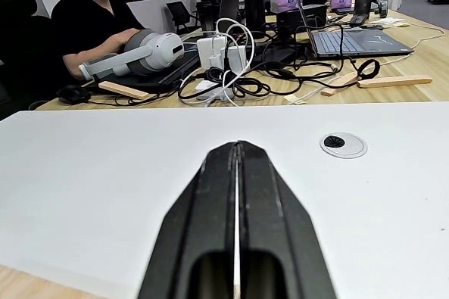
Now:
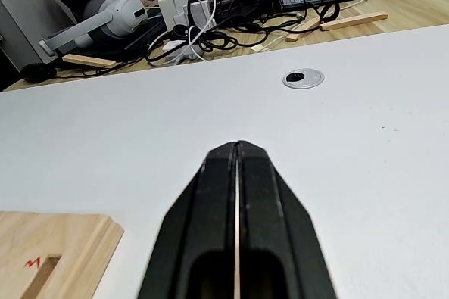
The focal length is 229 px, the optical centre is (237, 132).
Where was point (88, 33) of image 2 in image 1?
[127, 64]
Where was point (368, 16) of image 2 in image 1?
[411, 78]
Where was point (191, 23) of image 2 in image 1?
[226, 67]
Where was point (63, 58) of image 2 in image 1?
[100, 85]
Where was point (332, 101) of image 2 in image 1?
[378, 180]
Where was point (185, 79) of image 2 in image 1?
[215, 125]
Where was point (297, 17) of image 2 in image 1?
[333, 68]
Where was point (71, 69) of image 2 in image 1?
[105, 94]
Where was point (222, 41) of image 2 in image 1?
[255, 87]
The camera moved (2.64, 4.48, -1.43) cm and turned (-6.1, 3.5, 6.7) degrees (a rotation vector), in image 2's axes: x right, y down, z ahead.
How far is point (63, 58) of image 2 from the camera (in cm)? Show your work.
In image 1: (100, 85)
Lens distortion: small
With the camera's turn undone = (100, 85) rotated by (6.1, -3.5, -6.7) degrees = (70, 75)
Parallax in y = 75 − 58 = 17 px
Pixels from centre = 75 − 132 = -57 px
Depth = (focal length × move down − pixels from centre × move ahead) / parallax = (229 × 4.48 − (-57) × (-1.43)) / 17 = (1025.92 − 81.51) / 17 = 944.41 / 17 = 55.6 cm
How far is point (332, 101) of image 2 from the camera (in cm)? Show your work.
In image 1: (378, 180)
Lens distortion: small
With the camera's turn undone = (378, 180) rotated by (6.1, -3.5, -6.7) degrees = (361, 139)
Parallax in y = 139 − 101 = 38 px
Pixels from centre = 139 − 132 = 7 px
Depth = (focal length × move down − pixels from centre × move ahead) / parallax = (229 × 4.48 − 7 × (-1.43)) / 38 = (1025.92 − (-10.01)) / 38 = 1035.93 / 38 = 27.3 cm
